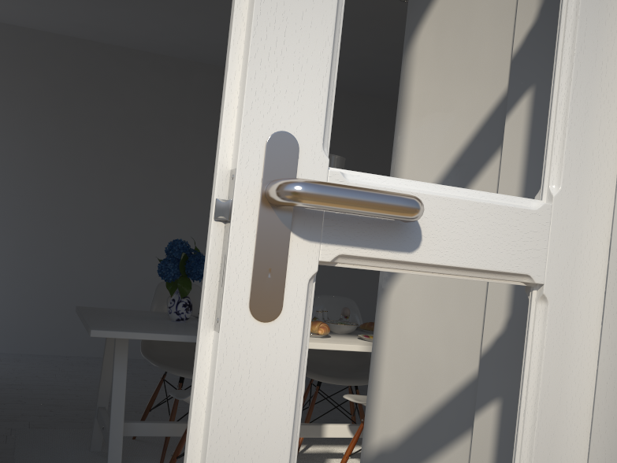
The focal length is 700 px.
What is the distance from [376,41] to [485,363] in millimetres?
4018

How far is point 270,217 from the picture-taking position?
79 cm

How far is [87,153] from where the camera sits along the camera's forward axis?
5672 mm

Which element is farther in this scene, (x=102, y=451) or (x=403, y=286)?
(x=102, y=451)

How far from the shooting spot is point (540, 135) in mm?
1248

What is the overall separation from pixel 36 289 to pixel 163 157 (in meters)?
1.49

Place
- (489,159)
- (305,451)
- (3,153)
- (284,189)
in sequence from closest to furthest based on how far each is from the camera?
(284,189)
(489,159)
(305,451)
(3,153)

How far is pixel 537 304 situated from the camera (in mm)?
949

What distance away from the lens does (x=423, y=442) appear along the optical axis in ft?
5.06

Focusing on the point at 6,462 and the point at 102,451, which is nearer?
the point at 6,462

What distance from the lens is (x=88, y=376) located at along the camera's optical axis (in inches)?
192

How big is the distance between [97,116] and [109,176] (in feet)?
1.64

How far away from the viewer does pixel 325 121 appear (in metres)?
0.83

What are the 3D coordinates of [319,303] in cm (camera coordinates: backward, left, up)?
(-392, -6, -41)

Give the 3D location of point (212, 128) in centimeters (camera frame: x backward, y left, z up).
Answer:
(-606, 83, 89)

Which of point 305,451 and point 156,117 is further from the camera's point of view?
point 156,117

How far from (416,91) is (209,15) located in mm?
3377

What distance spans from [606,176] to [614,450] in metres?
0.37

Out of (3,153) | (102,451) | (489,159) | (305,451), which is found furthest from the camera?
(3,153)

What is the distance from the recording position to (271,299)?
0.79m

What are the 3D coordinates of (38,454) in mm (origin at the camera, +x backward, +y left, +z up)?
(-3024, 1194, -987)

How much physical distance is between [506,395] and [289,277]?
628 mm

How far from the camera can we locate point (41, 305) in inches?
218
